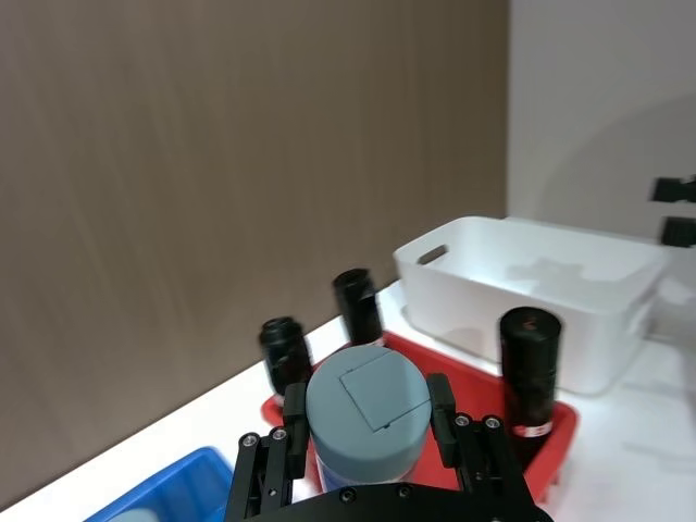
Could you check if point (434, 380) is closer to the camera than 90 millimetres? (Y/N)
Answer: N.
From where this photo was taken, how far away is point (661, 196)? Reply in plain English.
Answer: In camera coordinates, point (661, 196) has a depth of 332 millimetres.
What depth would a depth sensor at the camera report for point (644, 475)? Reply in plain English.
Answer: The range from the camera to point (644, 475) is 380 millimetres.
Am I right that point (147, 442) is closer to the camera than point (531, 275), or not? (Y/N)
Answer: Y.
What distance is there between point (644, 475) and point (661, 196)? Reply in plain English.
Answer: From point (644, 475) to point (661, 196) it is 249 millimetres.
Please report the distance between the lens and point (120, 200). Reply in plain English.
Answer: The camera sees point (120, 200) at a depth of 436 millimetres.
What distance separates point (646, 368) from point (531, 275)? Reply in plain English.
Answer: The direct distance between point (646, 368) and point (531, 275) works out to 199 millimetres.
